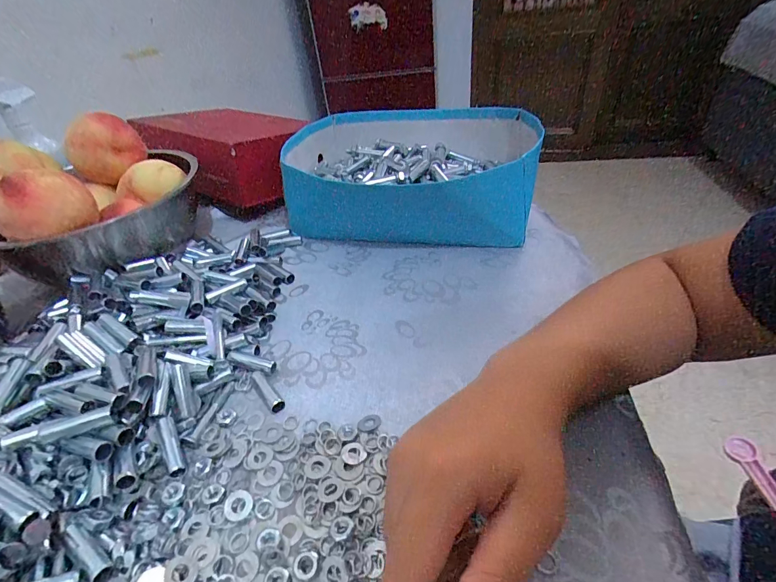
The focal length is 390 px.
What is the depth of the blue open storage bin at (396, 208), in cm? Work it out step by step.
Edge pixels: (281, 176), (536, 176)
True span ≈ 33.4 cm
Span in the image = 536 - 281 = 255 px
Depth = focal length · true span / span in the image = 390 · 33.4 / 255 = 51.1 cm
